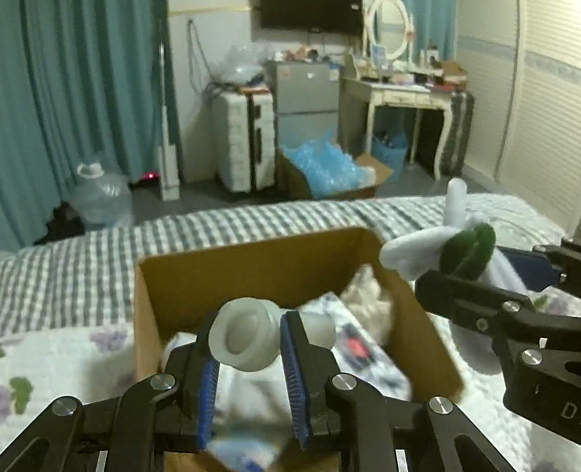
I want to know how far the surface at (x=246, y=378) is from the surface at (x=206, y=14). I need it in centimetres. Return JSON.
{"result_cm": 189.2}

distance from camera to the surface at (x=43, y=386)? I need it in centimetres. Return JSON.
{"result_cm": 20.2}

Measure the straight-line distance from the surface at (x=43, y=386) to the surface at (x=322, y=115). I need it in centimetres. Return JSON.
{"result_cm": 167.2}

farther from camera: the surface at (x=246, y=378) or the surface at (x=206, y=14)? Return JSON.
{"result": "surface at (x=206, y=14)"}

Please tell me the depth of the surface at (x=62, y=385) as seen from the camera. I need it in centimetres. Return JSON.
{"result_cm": 21.0}

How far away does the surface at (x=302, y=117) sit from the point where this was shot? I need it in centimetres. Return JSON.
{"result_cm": 160.5}

